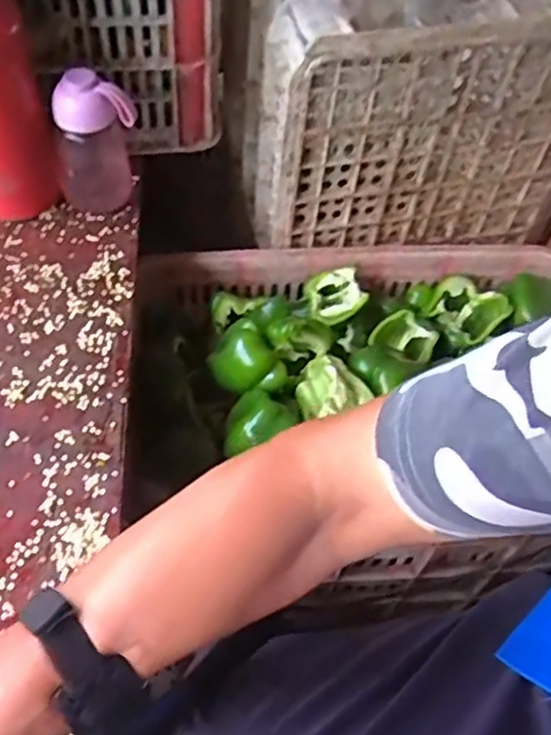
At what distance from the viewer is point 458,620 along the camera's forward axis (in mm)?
414

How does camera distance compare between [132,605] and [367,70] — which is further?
[367,70]

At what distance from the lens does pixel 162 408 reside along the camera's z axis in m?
0.681

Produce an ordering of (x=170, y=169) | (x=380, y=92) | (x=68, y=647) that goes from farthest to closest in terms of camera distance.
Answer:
(x=170, y=169) > (x=380, y=92) > (x=68, y=647)

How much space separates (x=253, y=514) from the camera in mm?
307

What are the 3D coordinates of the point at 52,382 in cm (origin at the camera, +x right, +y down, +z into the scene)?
(-19.3, 1.3, 56.8)

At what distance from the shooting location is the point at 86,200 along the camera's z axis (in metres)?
0.715

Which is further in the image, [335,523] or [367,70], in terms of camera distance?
[367,70]

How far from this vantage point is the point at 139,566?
0.308 metres

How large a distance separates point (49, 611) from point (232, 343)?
15.72 inches

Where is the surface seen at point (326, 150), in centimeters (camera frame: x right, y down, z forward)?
(5.0, -21.7, 71.6)

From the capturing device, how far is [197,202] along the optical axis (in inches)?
42.92

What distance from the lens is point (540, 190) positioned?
0.829 metres

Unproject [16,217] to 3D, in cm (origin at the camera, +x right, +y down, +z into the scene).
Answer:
(-26.5, -15.2, 68.5)

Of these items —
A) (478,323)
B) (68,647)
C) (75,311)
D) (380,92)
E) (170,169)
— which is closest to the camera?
(68,647)

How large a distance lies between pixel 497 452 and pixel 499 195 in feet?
2.061

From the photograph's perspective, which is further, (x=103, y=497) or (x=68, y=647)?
(x=103, y=497)

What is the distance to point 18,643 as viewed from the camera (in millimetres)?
296

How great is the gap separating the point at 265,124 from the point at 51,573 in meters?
0.563

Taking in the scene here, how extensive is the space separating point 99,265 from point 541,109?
0.484 meters

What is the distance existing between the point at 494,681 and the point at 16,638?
258 mm

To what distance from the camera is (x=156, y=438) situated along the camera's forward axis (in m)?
0.635

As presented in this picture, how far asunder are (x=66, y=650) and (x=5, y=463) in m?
0.265
